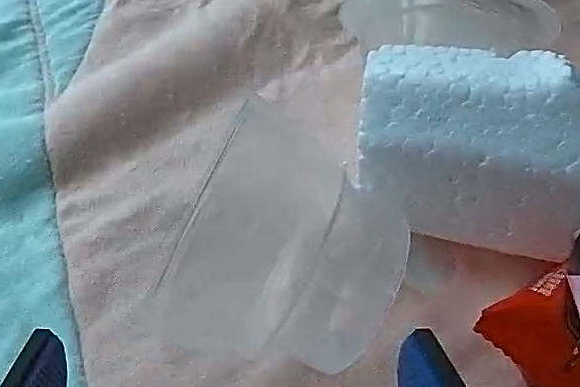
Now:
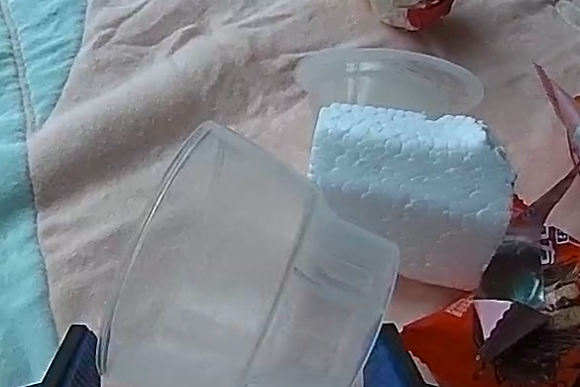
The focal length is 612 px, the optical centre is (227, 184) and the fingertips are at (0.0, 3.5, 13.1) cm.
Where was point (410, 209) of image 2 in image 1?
[485, 168]
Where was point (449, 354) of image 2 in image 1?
[534, 342]
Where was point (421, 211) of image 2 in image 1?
[498, 170]
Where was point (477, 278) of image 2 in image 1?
[568, 247]
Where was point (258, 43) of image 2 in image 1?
out of view
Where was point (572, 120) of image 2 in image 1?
out of view
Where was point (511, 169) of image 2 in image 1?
out of view
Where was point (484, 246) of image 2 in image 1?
[575, 208]
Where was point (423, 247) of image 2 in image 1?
[502, 213]
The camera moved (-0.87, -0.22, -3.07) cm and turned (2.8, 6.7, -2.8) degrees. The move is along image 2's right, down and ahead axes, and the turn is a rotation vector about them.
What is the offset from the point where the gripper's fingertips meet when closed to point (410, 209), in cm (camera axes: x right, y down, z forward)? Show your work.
Match in image 1: (485, 168)
Lens distortion: too large to triangulate
Estimated depth ~ 17.0 cm
Right of the camera ~ 5.3 cm
Down from the camera ~ 0.7 cm
Offset = (right, down, depth) - fingertips = (5.3, 0.7, 17.0) - (0.0, 3.5, 13.1) = (5.3, -2.8, 3.9) cm
Is that point where the fingertips would close? no
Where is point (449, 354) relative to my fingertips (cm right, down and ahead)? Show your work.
Match in image 1: (534, 342)
Lens distortion: too large to triangulate
Estimated depth ~ 16.6 cm
Right of the camera ~ 6.5 cm
Down from the camera ~ 5.0 cm
Offset = (right, down, depth) - fingertips = (6.5, 5.0, 16.6) - (0.0, 3.5, 13.1) = (6.5, 1.5, 3.5) cm
Is that point where the fingertips would close? no
